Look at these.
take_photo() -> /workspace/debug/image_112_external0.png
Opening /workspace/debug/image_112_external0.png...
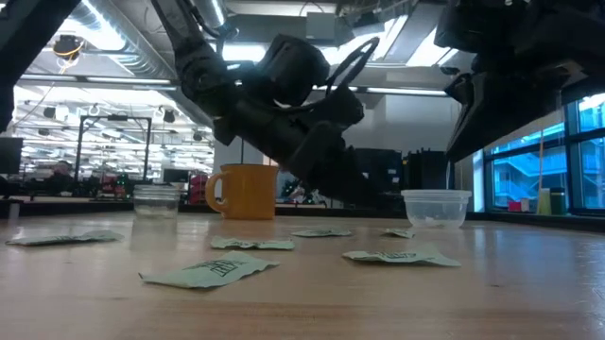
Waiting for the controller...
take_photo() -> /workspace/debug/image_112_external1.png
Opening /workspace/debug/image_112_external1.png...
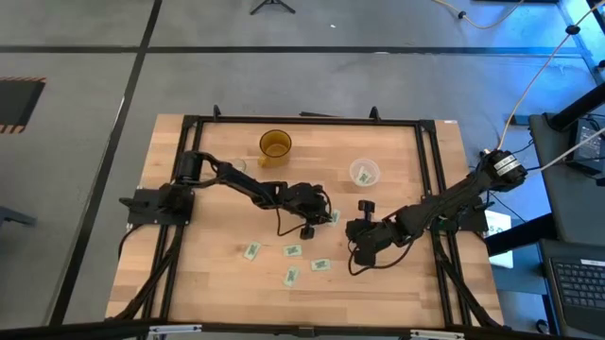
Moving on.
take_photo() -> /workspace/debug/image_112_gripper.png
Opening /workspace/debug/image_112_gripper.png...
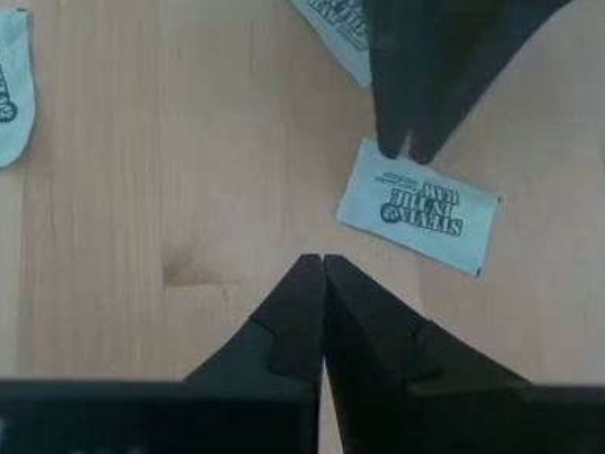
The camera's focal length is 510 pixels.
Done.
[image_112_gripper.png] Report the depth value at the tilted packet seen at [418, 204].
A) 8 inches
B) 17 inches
A) 8 inches
